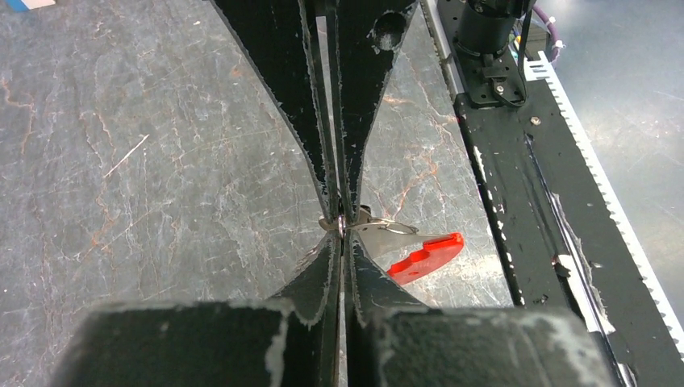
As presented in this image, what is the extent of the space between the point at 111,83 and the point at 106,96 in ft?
0.07

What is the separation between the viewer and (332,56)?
0.08m

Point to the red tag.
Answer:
(423, 254)

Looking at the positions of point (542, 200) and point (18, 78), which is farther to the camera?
point (18, 78)

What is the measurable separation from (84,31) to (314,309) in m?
0.64

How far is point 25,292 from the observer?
1.106 ft

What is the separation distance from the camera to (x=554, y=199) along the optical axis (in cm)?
35.4

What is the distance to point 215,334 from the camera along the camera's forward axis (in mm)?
32

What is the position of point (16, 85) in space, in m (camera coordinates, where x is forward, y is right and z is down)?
(0.463, -0.442, -0.145)

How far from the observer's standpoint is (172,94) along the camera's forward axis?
17.49 inches

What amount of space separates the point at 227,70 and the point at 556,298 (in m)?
0.46

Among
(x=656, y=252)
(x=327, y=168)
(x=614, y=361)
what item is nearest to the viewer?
(x=327, y=168)

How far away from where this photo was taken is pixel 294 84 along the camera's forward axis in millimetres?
87

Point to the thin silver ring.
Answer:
[379, 223]

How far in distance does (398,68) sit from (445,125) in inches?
4.12

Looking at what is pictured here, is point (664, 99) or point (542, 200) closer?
point (542, 200)

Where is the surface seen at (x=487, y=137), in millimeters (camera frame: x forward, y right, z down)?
(394, 158, -65)

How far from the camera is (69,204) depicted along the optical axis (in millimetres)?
379

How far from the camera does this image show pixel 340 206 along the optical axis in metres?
0.13
